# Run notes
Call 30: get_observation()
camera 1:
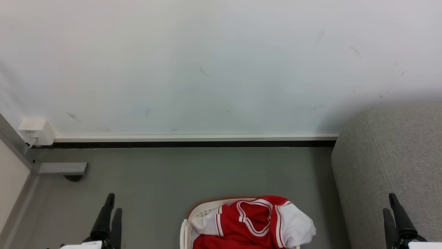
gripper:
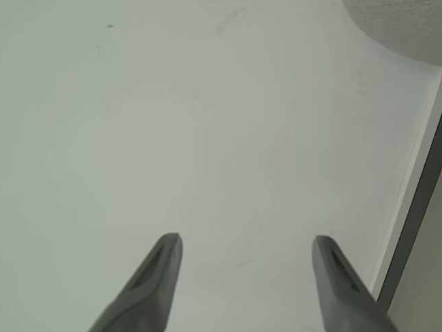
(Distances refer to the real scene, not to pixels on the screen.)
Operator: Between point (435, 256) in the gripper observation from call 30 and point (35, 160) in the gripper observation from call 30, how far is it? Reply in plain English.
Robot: The vector from point (35, 160) in the gripper observation from call 30 to point (435, 256) in the gripper observation from call 30 has a length of 0.762 m.
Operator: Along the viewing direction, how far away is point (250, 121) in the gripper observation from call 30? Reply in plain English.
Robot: Point (250, 121) in the gripper observation from call 30 has a depth from the camera of 0.569 m.
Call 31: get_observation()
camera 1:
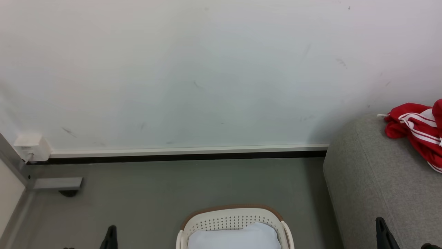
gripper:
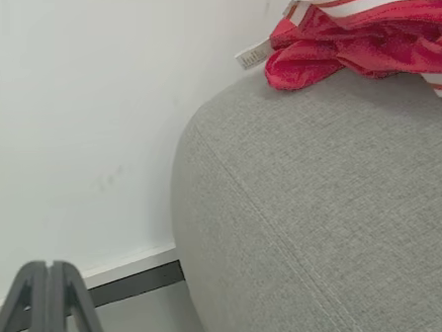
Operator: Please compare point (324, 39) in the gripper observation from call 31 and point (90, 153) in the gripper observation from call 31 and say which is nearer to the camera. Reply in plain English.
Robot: Of point (324, 39) in the gripper observation from call 31 and point (90, 153) in the gripper observation from call 31, the lower depth value goes to point (324, 39) in the gripper observation from call 31.
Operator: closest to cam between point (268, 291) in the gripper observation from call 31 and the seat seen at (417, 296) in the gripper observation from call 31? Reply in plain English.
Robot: Weighing point (268, 291) in the gripper observation from call 31 against the seat seen at (417, 296) in the gripper observation from call 31 for camera distance, the nearer is the seat seen at (417, 296) in the gripper observation from call 31.
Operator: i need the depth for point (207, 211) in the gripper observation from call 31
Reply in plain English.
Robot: Seen from the camera, point (207, 211) in the gripper observation from call 31 lies at a depth of 0.411 m.
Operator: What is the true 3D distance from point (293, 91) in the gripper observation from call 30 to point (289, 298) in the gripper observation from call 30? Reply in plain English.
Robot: The Euclidean distance from point (293, 91) in the gripper observation from call 30 to point (289, 298) in the gripper observation from call 30 measures 0.433 m.
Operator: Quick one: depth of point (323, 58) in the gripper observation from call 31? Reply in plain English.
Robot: The estimated depth of point (323, 58) in the gripper observation from call 31 from the camera is 0.429 m.
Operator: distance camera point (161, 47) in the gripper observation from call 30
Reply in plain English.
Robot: The range from the camera to point (161, 47) in the gripper observation from call 30 is 0.531 m.
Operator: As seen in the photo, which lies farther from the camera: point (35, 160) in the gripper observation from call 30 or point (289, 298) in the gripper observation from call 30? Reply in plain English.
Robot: Of point (35, 160) in the gripper observation from call 30 and point (289, 298) in the gripper observation from call 30, the more remote from the camera is point (289, 298) in the gripper observation from call 30.
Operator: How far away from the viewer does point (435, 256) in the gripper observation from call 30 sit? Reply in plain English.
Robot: Point (435, 256) in the gripper observation from call 30 appears at a camera distance of 0.614 m.
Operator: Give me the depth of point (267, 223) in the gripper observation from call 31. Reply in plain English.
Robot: Relative to the camera, point (267, 223) in the gripper observation from call 31 sits at a depth of 0.344 m.
